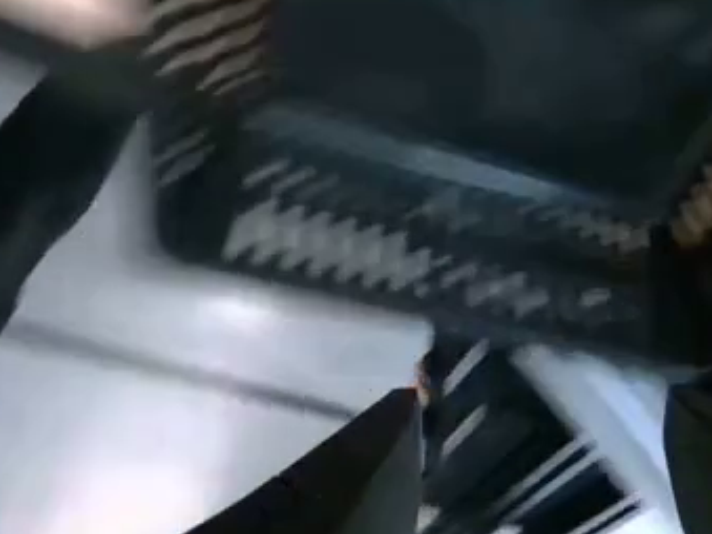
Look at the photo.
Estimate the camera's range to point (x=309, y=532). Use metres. Looks like 0.062 m.
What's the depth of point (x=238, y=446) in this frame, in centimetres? Its depth is about 140.3 cm.
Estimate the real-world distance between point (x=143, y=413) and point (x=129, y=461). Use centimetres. They're about 20.4 cm apart.
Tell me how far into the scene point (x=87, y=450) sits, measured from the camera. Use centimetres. It's 147.6 cm away.
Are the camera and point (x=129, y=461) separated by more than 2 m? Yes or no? no
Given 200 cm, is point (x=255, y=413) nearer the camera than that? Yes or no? yes
